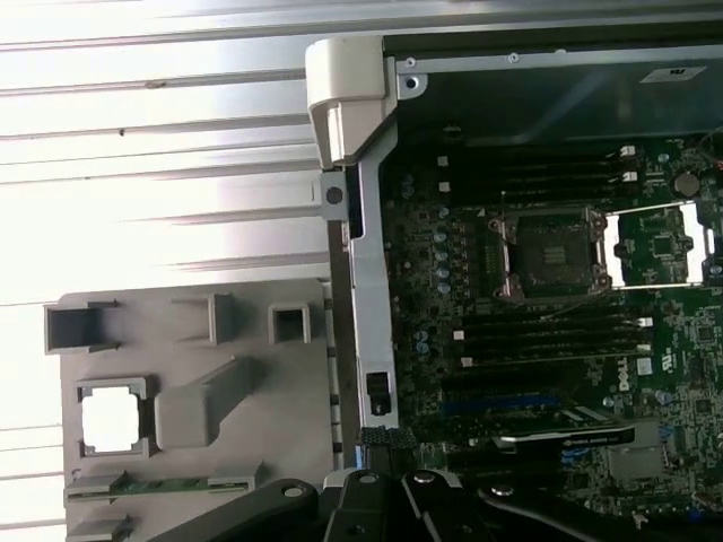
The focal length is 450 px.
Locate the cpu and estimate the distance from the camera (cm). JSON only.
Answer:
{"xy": [111, 419], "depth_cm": 34.5}

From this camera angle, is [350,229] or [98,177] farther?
[98,177]

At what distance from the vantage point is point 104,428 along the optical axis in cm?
34.4

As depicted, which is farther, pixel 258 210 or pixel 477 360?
pixel 258 210

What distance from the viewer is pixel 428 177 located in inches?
14.13

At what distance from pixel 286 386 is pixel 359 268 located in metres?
0.187

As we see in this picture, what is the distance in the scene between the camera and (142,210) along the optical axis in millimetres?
373

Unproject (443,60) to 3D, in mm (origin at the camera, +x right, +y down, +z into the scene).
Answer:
(39, -103, 212)

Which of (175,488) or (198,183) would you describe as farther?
(198,183)

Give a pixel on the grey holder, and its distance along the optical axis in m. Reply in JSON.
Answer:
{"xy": [227, 395], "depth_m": 0.278}

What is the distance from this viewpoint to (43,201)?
0.371 metres

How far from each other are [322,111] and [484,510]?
18.5 cm

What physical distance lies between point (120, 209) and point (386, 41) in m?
0.275

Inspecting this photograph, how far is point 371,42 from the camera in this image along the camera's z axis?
20.9 cm

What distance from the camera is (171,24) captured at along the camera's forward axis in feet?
1.246

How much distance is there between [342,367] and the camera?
35.8cm

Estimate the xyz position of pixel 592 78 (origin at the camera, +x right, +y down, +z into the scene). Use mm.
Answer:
(126, -108, 241)

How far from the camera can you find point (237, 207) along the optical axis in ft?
1.231

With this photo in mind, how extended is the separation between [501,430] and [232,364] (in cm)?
19.5
